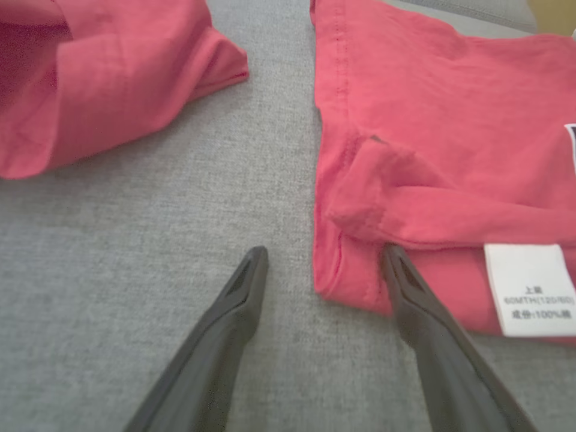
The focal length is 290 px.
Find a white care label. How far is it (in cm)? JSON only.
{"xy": [540, 312], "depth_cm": 9.1}
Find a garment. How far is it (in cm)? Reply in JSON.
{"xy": [503, 141], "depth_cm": 15.1}
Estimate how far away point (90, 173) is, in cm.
10.8
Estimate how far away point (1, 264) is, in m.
0.089
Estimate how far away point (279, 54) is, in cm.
16.9
